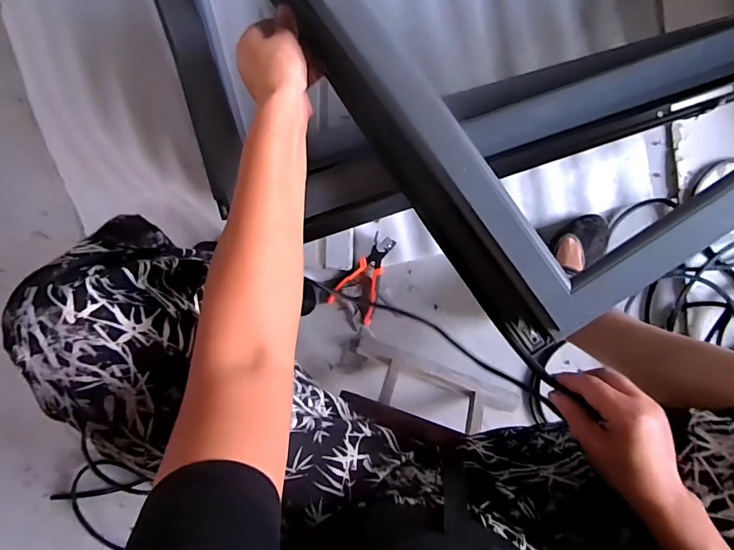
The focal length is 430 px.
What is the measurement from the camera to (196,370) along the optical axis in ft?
1.01

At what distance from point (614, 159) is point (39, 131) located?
1.07m

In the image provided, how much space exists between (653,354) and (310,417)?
417 mm

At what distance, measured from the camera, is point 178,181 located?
0.76 meters

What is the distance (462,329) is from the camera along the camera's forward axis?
2.668 feet

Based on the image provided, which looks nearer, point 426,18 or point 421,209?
point 421,209

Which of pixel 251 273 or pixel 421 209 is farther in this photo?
pixel 421 209

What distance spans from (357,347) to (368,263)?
16.8 centimetres

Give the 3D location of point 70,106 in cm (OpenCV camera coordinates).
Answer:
(-53.5, -30.4, 77.1)

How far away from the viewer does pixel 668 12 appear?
731mm

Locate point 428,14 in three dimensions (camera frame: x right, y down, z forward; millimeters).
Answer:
(109, -462, 757)

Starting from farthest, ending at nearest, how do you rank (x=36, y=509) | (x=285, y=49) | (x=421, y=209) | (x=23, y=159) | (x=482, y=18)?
(x=36, y=509), (x=23, y=159), (x=482, y=18), (x=421, y=209), (x=285, y=49)

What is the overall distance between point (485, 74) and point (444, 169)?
0.49 m

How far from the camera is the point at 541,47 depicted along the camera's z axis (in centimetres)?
72.7

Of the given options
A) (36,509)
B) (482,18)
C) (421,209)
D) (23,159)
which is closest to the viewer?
(421,209)

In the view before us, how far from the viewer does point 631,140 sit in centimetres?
72.5

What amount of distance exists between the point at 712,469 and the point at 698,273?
0.47 metres

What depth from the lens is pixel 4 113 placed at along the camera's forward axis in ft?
2.76

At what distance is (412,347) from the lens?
95.4 cm

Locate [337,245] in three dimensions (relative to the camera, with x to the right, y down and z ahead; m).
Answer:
(-0.053, -0.051, 0.753)

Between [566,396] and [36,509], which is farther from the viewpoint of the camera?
[36,509]

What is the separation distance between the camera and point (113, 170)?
0.79 m

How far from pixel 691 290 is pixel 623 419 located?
534mm
